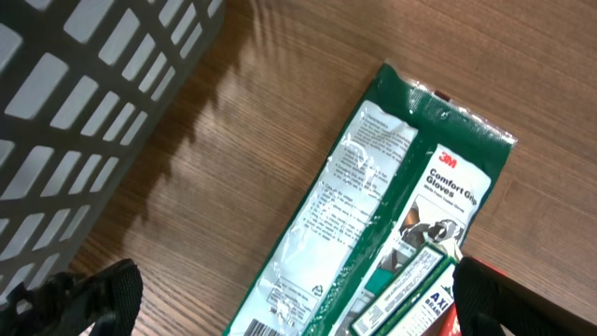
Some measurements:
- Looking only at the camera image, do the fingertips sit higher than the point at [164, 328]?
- yes
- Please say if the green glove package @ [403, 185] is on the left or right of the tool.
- right
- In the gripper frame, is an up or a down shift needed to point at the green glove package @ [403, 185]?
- down
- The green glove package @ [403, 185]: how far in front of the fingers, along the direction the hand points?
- 0.140 meters
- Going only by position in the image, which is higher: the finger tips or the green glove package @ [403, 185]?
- the green glove package @ [403, 185]
